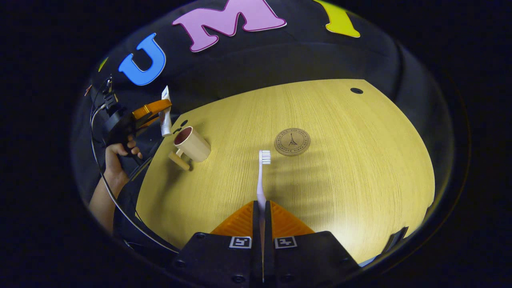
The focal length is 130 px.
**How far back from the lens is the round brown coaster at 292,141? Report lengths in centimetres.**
32.4 cm

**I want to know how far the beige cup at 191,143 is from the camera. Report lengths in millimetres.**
327 mm

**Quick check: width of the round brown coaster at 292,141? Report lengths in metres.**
0.094 m

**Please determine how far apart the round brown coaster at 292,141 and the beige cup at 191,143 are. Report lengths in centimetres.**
27.7 cm

